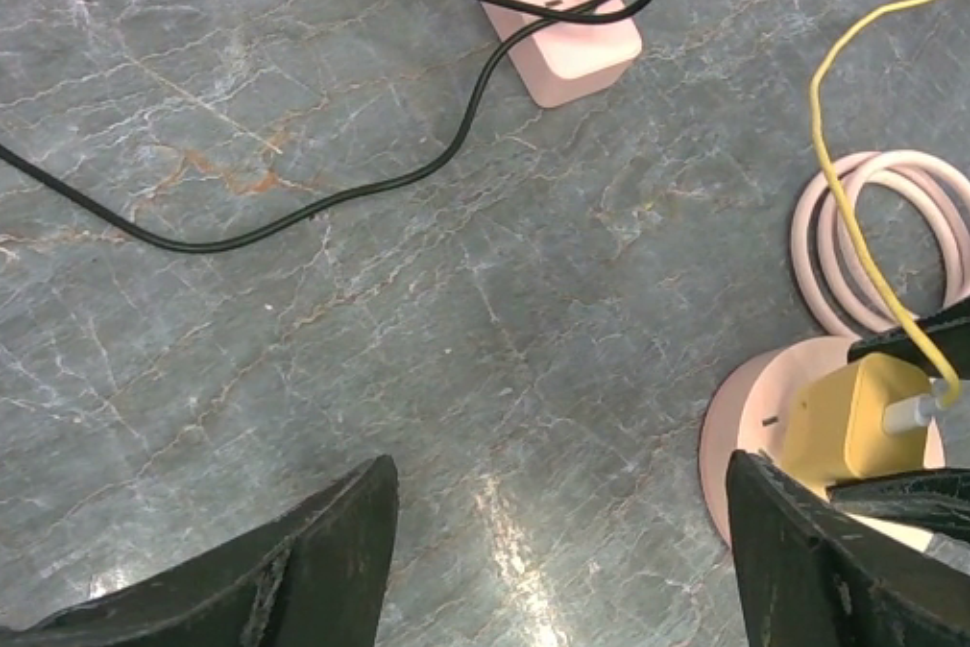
Q1. With the gripper at the image centre, which of its sides is less likely to bump the yellow plug, left or right?
1. left
2. right
A1. 1

Q2. To help a person at the camera spot the yellow plug, should I tell them it's left or right of the pink power strip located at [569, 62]?
1. left
2. right
A2. 2

Q3. Does a band rising from the image's bottom edge touch the pink power strip before it touches the yellow plug?
1. no
2. yes
A3. 1

Q4. In pixel coordinates where y counts downward from the top row, which of the yellow plug or the pink power strip has the larger y value?
1. the yellow plug
2. the pink power strip
A4. 1

